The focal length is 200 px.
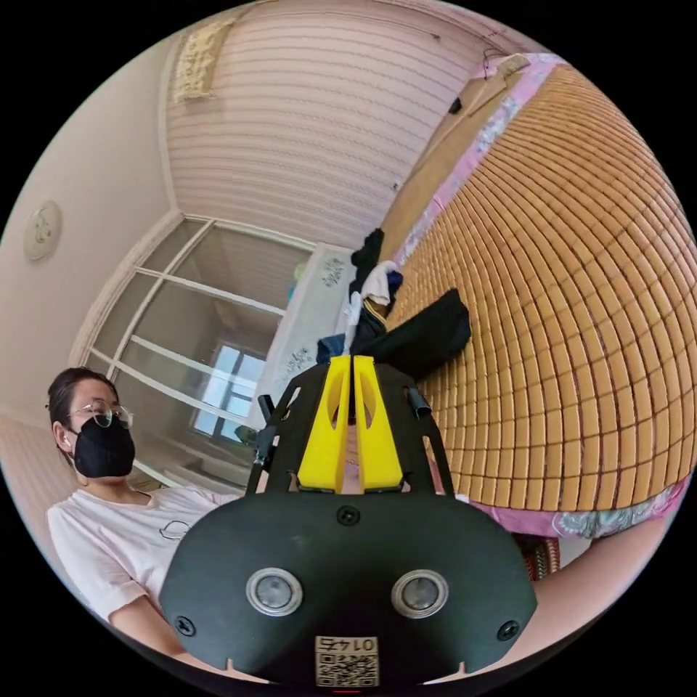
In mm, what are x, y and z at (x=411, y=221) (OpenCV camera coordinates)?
(322, -703, 908)

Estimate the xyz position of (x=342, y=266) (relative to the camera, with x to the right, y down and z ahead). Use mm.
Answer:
(-77, -859, 1863)

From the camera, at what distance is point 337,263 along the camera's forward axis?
186.7 centimetres

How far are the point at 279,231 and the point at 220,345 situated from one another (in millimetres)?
1342

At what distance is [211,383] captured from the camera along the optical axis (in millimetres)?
1367

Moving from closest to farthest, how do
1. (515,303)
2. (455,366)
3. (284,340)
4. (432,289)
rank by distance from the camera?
(515,303) → (455,366) → (432,289) → (284,340)

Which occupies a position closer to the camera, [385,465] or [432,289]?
[385,465]

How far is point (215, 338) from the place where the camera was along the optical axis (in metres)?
1.51

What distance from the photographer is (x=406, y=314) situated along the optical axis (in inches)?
27.54

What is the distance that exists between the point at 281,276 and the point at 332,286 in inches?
23.12

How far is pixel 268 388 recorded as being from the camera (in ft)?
4.49

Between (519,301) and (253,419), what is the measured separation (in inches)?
59.67

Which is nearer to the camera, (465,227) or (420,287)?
(465,227)

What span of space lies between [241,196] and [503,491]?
2543 millimetres

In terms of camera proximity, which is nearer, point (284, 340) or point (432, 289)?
point (432, 289)

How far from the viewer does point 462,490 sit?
0.866 feet

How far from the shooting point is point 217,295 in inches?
63.77

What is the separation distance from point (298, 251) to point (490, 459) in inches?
91.42

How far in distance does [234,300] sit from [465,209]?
6.016 feet

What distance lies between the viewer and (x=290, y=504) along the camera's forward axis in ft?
0.15

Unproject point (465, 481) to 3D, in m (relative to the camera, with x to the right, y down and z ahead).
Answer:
(0.191, 0.208, 0.266)

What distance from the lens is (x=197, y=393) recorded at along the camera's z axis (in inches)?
50.60

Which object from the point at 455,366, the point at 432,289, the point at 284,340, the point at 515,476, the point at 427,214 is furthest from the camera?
the point at 284,340
